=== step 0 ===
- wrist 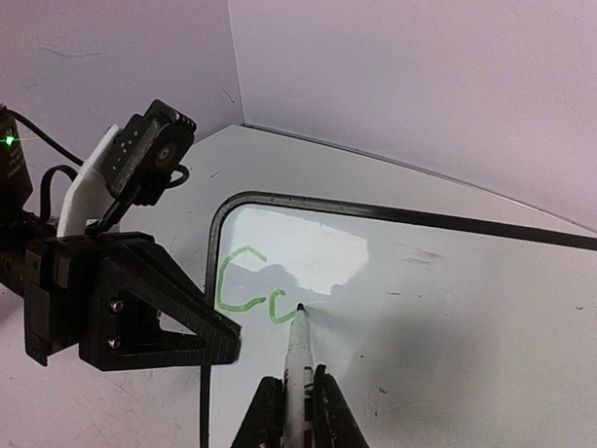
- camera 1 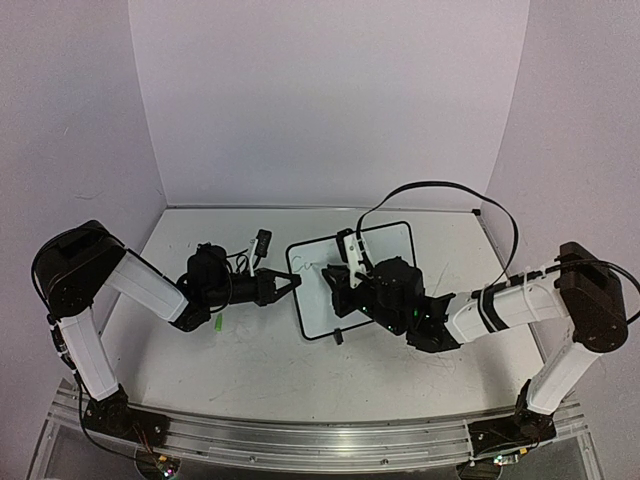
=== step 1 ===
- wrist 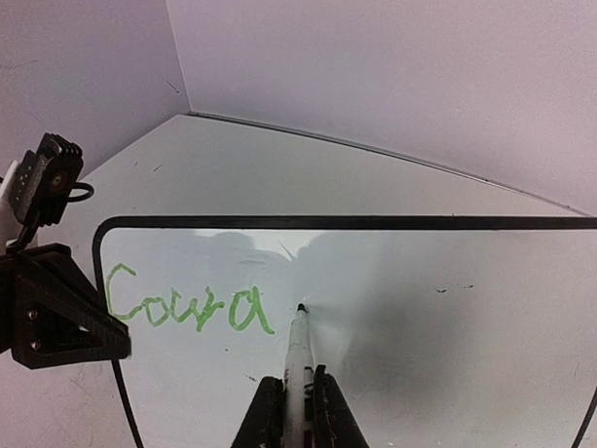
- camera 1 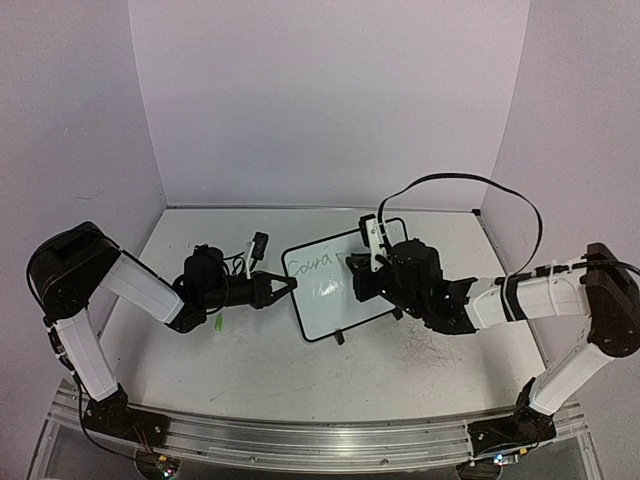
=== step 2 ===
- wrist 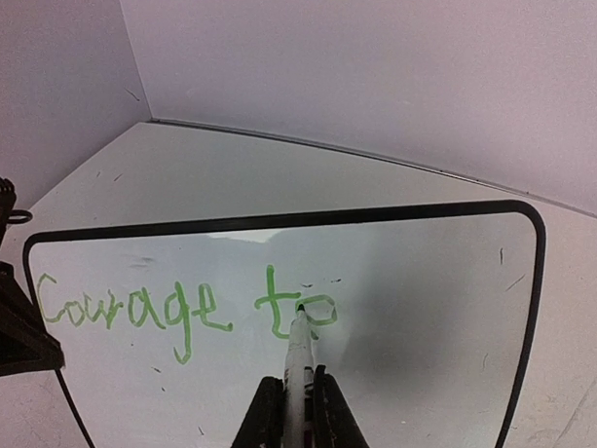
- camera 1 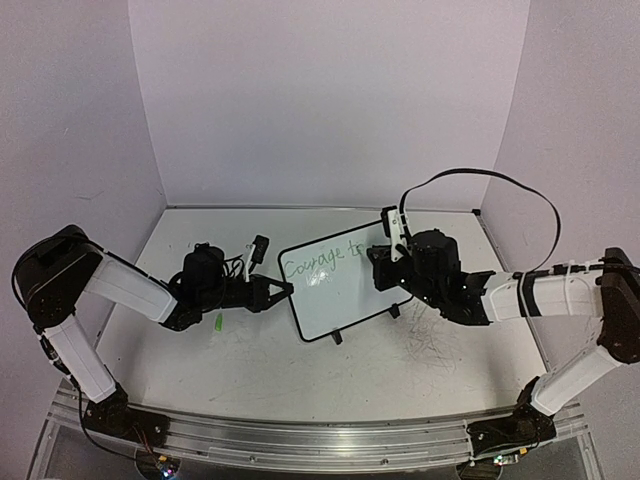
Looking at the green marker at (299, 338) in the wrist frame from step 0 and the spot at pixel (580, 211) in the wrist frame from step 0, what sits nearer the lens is the green marker at (299, 338) in the wrist frame from step 0.
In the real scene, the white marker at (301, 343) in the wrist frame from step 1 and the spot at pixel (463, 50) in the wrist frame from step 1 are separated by 0.467 m, point to point.
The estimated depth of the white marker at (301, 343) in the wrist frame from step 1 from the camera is 0.113 m.
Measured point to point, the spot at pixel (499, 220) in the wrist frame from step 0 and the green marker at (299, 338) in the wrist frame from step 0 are 0.428 m apart.
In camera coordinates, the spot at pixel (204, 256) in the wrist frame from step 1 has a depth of 0.147 m.
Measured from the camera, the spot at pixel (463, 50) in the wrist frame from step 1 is 0.396 m away.
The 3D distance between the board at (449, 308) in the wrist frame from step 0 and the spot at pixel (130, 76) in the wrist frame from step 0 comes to 0.641 m.
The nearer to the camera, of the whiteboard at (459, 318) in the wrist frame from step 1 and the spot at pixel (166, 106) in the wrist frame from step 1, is the whiteboard at (459, 318) in the wrist frame from step 1.
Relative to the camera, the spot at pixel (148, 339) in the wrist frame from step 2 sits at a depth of 0.157 m.
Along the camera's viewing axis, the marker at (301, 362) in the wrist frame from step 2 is 0.100 m out.
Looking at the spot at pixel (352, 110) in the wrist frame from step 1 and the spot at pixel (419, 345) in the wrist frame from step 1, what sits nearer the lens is the spot at pixel (419, 345) in the wrist frame from step 1.
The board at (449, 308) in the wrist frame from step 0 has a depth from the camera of 0.131 m.
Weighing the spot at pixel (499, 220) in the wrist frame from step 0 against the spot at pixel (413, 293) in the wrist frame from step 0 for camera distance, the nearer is the spot at pixel (413, 293) in the wrist frame from step 0.
